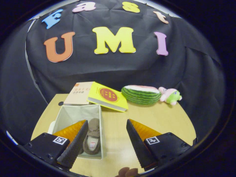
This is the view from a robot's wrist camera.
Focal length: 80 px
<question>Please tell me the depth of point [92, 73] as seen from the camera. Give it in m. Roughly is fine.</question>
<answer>0.65 m</answer>
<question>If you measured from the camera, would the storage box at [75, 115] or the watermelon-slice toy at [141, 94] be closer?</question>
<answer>the storage box</answer>
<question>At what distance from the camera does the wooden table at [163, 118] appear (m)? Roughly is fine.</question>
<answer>0.43 m</answer>
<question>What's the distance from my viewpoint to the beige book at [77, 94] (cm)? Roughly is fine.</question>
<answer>46 cm</answer>
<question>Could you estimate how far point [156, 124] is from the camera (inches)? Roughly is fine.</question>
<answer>15 in</answer>
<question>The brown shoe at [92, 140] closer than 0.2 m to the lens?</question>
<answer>no</answer>
